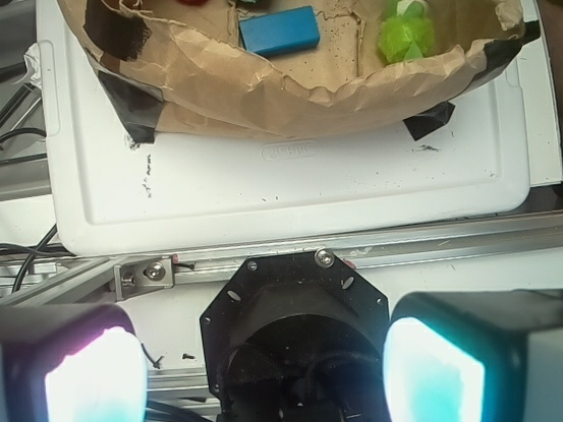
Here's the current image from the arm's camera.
The depth of the metal rail at (401, 244) is 0.291 m.
Looking at the spot at (82, 87) and the bag at (279, 92), what sits nearer the lens is the bag at (279, 92).
The spot at (376, 187) sits 0.286 m from the camera.
